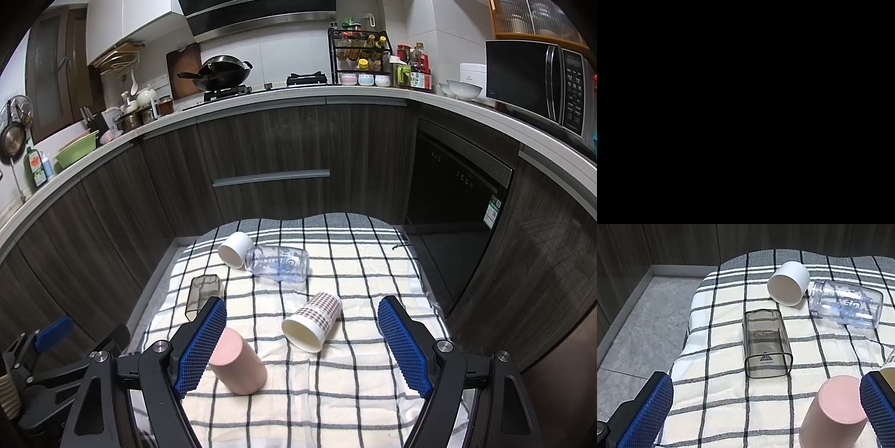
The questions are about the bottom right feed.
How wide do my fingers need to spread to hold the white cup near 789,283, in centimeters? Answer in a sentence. My estimate is 6.7cm.
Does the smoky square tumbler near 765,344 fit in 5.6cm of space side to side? No
